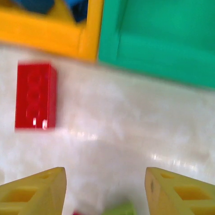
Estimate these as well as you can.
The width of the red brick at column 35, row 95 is thirty-seven millimetres.
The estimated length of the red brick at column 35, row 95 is sixty millimetres.
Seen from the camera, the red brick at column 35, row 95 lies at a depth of one hundred sixty-two millimetres.
